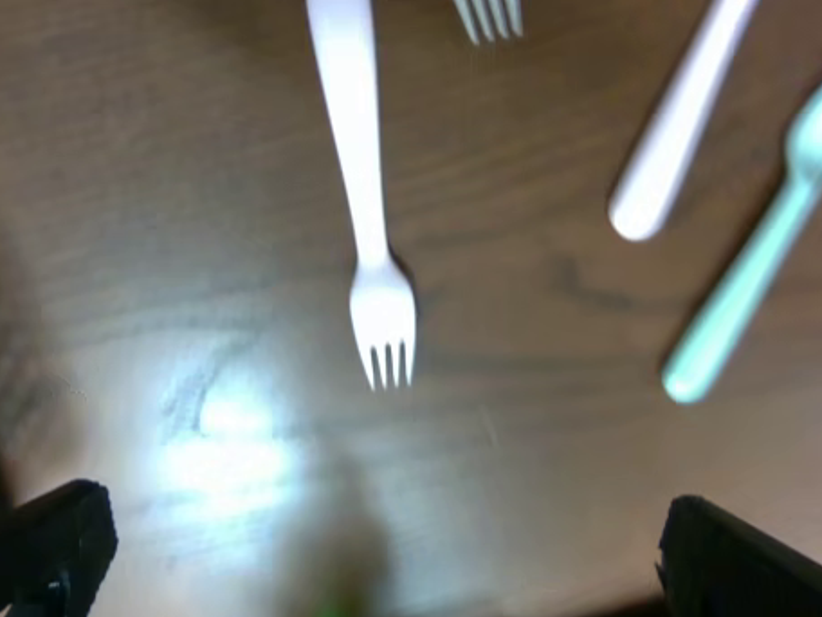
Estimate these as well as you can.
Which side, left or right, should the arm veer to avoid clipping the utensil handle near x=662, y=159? left
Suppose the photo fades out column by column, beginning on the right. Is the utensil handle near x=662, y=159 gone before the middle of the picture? yes
